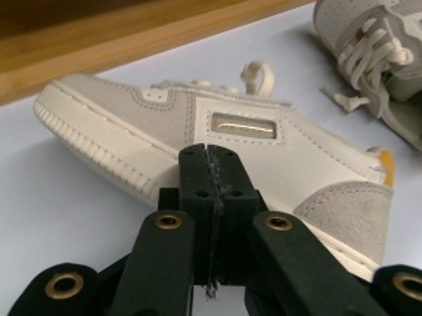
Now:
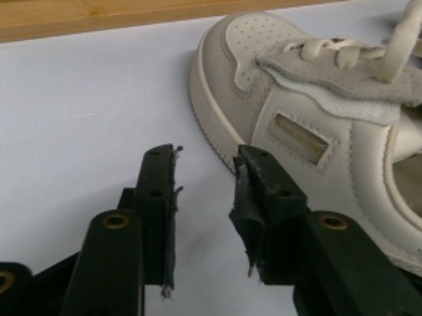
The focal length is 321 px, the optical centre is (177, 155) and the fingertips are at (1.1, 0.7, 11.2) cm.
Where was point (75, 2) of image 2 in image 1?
[0, 78]
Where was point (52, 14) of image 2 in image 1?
out of view
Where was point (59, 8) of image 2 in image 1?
out of view
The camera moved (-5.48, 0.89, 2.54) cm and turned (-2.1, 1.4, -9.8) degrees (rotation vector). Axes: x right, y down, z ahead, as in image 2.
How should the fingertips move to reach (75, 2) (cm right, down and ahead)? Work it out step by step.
Same point in image 1: (0, 78)
Lens distortion: small
With the camera's turn undone = (0, 78) rotated by (2.1, -1.4, 9.8) degrees = (5, 34)
Disparity in x = 5 − 75 = -70 px
Pixels from centre = 5 − 177 = -172 px
Depth = (focal length × move right − pixels from centre × move ahead) ÷ disparity = (321 × (-5.48) − (-172) × 2.54) ÷ (-70) = (-1759.08 − (-436.88)) ÷ (-70) = -1322.2 ÷ (-70) = 18.9 cm
Right of the camera = (x − centre x) × depth ÷ focal length = (75 − 177) × 18.9 ÷ 321 = -6.0 cm
Down from the camera = (y − centre y) × depth ÷ focal length = (2 − 155) × 18.9 ÷ 321 = -9.0 cm
Offset = (right, down, depth) − fingertips = (-6.0, -9.0, 18.9) − (1.1, 0.7, 11.2) = (-7.1, -9.7, 7.7) cm
Between the fingers? no
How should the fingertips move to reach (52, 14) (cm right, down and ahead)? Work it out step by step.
Same point in image 1: out of view, so can't triangulate
Depth by eye ≈ 17.6 cm
Right of the camera ≈ -6.9 cm
Down from the camera ≈ -7.9 cm
Offset = (right, down, depth) − fingertips = (-6.9, -7.9, 17.6) − (1.1, 0.7, 11.2) = (-8.0, -8.6, 6.4) cm
Between the fingers? no
